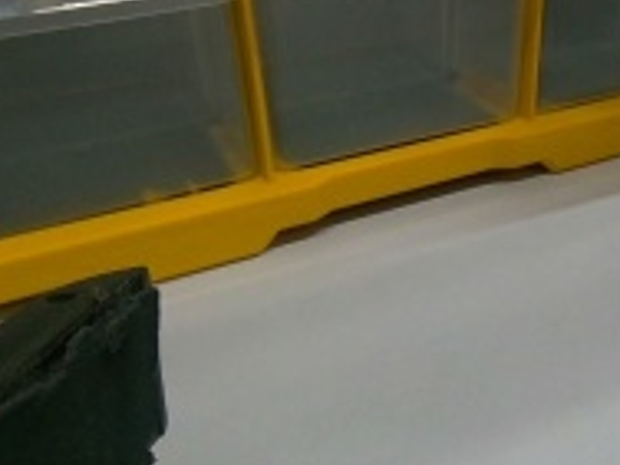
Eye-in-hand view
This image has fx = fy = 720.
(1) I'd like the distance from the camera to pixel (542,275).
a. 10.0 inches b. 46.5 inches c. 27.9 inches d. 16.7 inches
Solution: a
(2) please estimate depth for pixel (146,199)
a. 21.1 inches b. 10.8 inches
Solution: b
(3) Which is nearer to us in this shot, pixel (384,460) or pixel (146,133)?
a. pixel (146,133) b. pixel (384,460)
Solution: b
